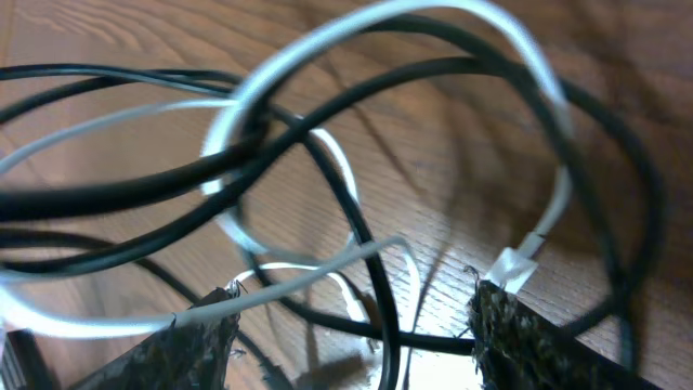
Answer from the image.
Can you tell if point (441, 30) is more than 22 cm away from the camera? Yes or no?
Answer:
no
I need to know which of point (604, 375) and point (140, 48) is farther from the camera. Use a full sentence.
Answer:
When point (604, 375) and point (140, 48) are compared by camera distance, the farther is point (140, 48).
camera distance: point (389, 192) less than point (288, 270)? Yes or no?
Answer:
yes
Range to point (335, 330) in cm? Use a full sentence.
Answer:
The photo places point (335, 330) at a depth of 17.5 cm.
Can you tell how far point (276, 334) is from the camera in cm? Use a full sentence.
Answer:
The z-distance from the camera to point (276, 334) is 19.9 cm.
how far is point (140, 48) from point (604, 375) in real life
Give it in cm. Use a full sentence.
Answer:
Measured in 3D, the distance from point (604, 375) to point (140, 48) is 38.1 cm.
